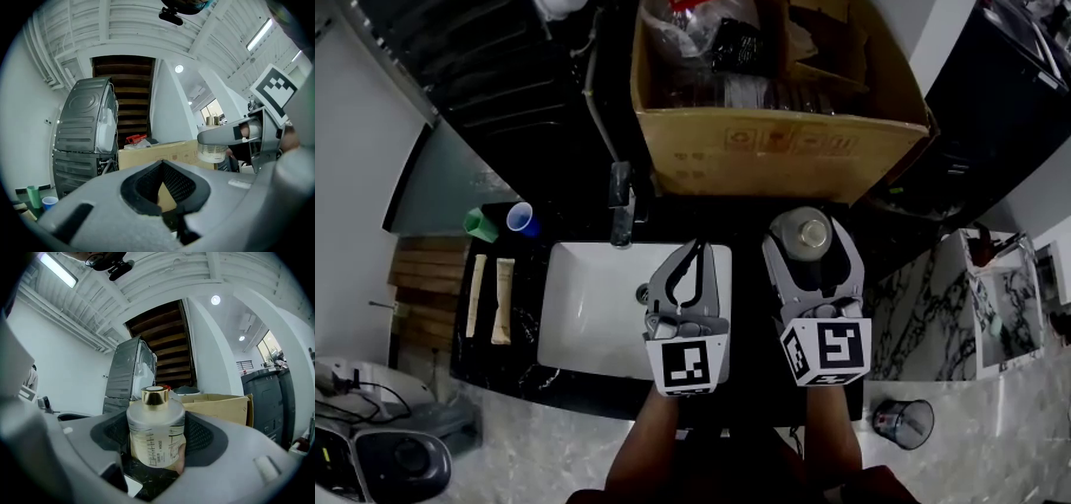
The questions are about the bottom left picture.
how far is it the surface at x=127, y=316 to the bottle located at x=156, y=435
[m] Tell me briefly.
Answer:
I'd say 1.8 m.
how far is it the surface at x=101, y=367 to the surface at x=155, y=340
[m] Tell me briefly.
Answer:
I'd say 1.9 m.
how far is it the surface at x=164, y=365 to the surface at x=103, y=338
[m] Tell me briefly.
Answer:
I'd say 1.8 m.
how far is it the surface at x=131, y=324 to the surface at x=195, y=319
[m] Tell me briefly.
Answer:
I'd say 1.4 m.
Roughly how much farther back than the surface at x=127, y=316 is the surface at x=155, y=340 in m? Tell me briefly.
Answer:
My estimate is 0.5 m.
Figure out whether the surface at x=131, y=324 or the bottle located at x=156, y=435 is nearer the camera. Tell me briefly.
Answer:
The bottle located at x=156, y=435 is nearer.
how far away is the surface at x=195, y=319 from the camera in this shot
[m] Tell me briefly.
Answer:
I'd say 0.9 m.
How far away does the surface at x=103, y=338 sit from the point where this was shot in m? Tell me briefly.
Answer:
It's roughly 1.6 m from the lens.
